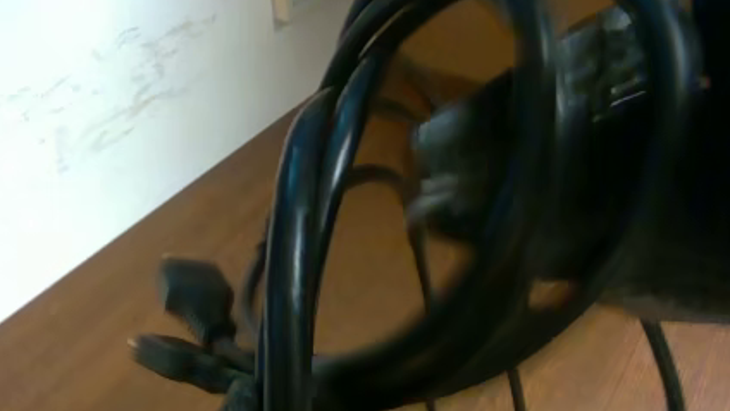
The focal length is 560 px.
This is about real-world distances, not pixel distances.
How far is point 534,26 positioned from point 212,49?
1.939 ft

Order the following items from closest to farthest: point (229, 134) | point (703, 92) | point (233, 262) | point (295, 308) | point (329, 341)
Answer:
point (295, 308)
point (703, 92)
point (329, 341)
point (233, 262)
point (229, 134)

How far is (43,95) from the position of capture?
0.472 meters

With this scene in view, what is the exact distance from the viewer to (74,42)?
48.0cm

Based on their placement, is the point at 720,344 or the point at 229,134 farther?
the point at 229,134

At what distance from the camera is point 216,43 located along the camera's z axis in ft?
2.076

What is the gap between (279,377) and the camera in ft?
0.283

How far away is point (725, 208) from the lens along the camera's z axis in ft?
0.369

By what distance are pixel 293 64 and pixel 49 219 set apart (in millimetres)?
387

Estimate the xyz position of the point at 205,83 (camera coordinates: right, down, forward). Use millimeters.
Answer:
(-187, -143, 639)

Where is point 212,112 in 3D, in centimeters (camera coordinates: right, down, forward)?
(-18.6, -11.3, 66.6)

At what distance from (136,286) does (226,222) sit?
124mm

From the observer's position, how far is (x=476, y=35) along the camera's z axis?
2.747 feet

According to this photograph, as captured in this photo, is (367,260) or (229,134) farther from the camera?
(229,134)

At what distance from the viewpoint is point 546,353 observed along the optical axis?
50.8 cm

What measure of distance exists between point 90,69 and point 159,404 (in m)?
0.316

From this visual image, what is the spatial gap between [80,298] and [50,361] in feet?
0.246

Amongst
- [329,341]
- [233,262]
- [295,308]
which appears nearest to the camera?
[295,308]

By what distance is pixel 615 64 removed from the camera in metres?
0.108

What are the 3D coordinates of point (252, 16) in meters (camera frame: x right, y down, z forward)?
(-0.137, -0.229, 0.667)

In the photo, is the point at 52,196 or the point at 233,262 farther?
the point at 233,262

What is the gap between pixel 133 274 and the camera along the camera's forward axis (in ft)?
1.853

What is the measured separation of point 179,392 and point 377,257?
238 millimetres
